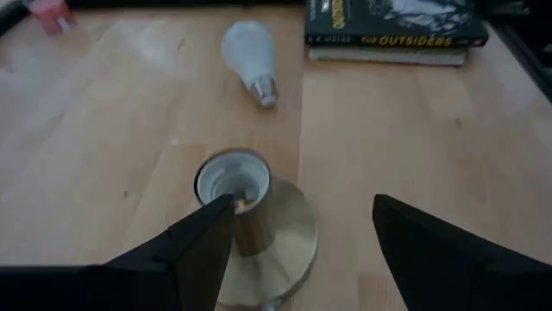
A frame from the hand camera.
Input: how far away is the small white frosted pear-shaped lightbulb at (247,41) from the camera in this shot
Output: It's about 29.2 centimetres away.
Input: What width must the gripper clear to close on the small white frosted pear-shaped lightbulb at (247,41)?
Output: About 4.9 centimetres across.
